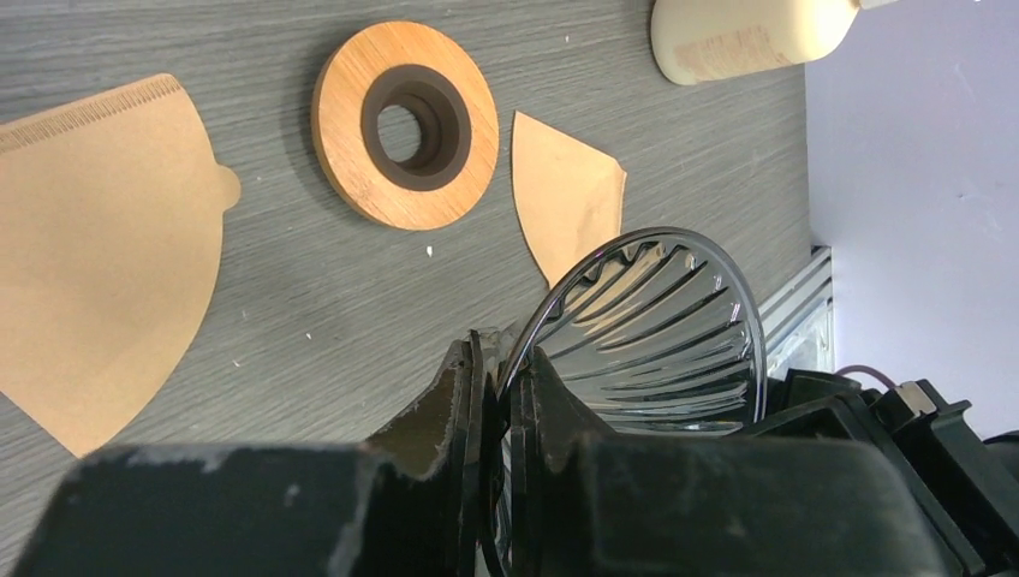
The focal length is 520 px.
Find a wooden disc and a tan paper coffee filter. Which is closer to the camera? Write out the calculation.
Wooden disc: at (398, 66), depth ~ 24.6 cm
Tan paper coffee filter: at (118, 191), depth ~ 20.3 cm
Comparison: 20.3 < 24.6
Answer: tan paper coffee filter
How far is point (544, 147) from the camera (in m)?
0.341
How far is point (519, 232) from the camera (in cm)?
33.8
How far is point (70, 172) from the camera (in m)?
0.193
